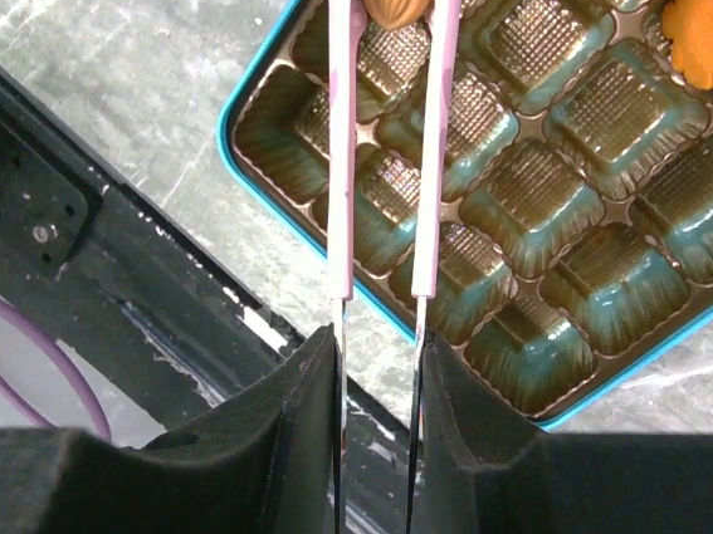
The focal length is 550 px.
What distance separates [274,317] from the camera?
314 mm

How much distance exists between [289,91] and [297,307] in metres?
0.12

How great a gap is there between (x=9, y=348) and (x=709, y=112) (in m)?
0.43

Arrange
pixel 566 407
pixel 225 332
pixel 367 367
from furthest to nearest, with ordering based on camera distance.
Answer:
pixel 225 332, pixel 367 367, pixel 566 407

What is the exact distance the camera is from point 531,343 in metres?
0.26

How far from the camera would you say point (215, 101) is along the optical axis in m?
0.28

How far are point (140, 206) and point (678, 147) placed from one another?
273 millimetres

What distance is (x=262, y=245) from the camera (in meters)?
0.30

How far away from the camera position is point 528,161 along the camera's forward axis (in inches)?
9.04

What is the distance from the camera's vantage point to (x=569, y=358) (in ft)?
0.76

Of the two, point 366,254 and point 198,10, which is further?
point 198,10

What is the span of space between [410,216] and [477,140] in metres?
0.05

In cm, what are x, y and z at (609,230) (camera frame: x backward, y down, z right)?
(-23.0, -1.6, 11.1)

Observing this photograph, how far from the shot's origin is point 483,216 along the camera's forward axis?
22.8 centimetres

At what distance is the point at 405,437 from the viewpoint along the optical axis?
0.31 m

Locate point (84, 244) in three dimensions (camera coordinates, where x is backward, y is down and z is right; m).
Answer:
(-0.339, -0.013, -0.162)

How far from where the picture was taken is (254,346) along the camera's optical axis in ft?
1.06

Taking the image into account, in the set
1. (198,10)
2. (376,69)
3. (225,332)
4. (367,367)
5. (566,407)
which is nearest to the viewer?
(566,407)

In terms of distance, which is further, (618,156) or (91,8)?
(91,8)

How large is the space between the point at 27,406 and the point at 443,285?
32.2cm

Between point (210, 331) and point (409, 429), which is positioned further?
point (210, 331)

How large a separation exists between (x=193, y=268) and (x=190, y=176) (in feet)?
0.17

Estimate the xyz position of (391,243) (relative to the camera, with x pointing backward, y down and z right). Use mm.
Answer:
(-247, -11, 16)
